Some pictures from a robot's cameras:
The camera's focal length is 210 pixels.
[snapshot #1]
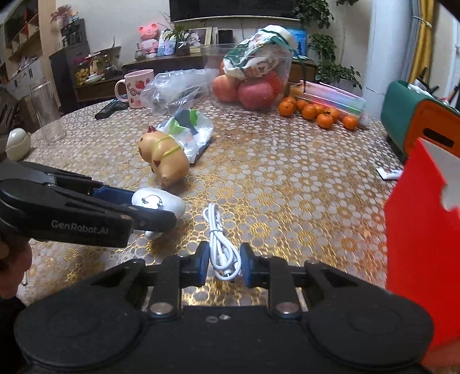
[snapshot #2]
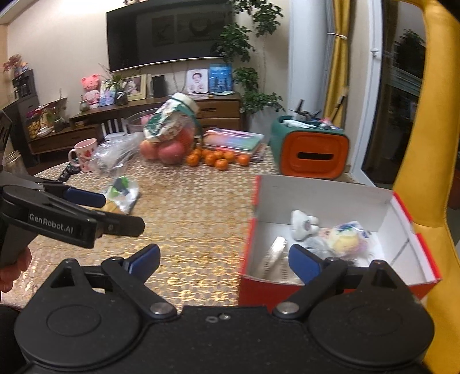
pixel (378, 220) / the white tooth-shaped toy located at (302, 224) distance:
18 cm
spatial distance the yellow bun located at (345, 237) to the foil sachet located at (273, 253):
13 cm
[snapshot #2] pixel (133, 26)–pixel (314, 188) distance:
215 cm
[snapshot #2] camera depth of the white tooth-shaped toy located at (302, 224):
37 cm
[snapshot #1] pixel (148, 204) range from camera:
18 cm
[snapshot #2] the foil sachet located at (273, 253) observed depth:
31 cm
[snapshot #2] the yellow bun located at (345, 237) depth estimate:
32 cm
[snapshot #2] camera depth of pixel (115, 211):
39 cm
